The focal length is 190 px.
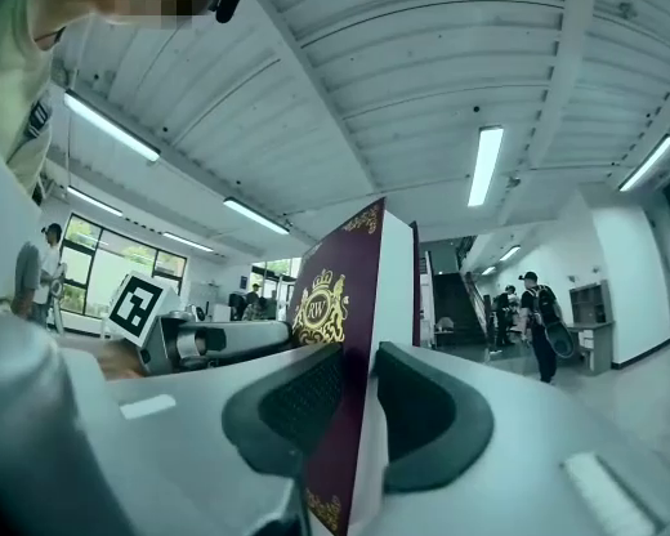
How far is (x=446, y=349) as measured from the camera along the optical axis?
3.78 m

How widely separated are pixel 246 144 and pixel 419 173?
2084 mm

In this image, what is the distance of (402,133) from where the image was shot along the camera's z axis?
157.6 centimetres

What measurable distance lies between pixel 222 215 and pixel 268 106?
8.733 feet

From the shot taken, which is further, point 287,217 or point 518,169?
point 287,217

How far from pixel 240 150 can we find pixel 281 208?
1.32m

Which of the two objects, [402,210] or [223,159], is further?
[402,210]

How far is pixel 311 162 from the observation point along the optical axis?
2.14 meters

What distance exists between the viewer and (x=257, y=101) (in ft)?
4.42

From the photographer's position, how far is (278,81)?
1170 millimetres

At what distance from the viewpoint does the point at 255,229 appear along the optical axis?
4.10 meters

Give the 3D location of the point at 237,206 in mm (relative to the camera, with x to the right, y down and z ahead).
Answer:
(-1322, -792, 2445)

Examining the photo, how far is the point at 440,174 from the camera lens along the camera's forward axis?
2.06 m

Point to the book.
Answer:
(347, 312)

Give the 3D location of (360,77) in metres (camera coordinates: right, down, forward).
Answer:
(0.148, -1.469, 1.100)

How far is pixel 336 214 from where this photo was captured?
331.5cm

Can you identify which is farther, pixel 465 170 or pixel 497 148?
pixel 465 170

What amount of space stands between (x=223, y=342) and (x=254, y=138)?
2306 millimetres
